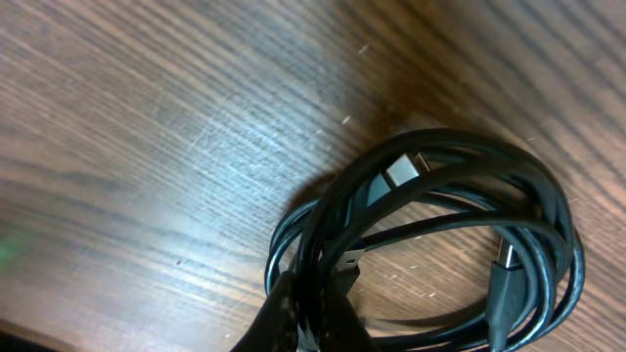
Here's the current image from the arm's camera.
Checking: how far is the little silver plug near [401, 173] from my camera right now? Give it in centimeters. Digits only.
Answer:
10.1
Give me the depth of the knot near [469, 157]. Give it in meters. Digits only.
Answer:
0.102
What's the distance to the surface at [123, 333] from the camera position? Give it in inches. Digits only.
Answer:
8.5
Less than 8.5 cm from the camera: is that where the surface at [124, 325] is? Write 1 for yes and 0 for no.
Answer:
0
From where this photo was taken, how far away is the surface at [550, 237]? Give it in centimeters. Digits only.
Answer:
10.9
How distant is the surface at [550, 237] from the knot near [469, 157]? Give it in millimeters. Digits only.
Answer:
42
